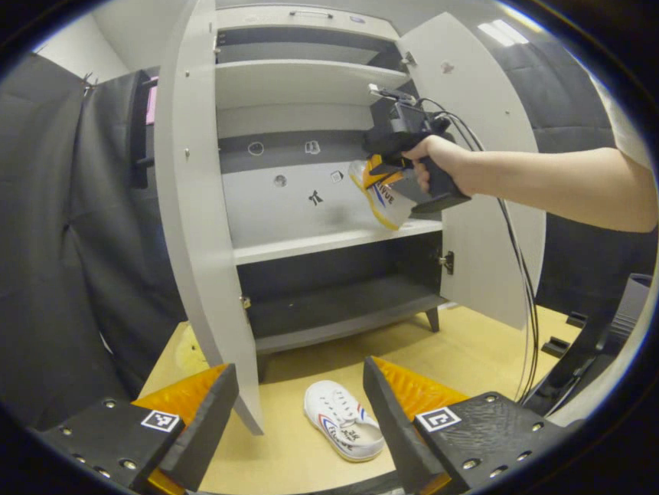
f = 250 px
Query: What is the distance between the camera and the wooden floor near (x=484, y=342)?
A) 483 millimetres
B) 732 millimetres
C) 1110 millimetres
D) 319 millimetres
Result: A
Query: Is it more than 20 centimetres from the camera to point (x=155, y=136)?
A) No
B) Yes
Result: A
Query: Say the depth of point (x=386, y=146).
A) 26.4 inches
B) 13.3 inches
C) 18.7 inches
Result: B
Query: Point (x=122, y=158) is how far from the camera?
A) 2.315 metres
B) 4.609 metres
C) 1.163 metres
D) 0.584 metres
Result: D
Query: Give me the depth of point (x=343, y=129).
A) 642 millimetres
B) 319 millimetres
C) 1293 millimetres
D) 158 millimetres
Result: A
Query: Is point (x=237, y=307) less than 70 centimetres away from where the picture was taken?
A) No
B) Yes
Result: B
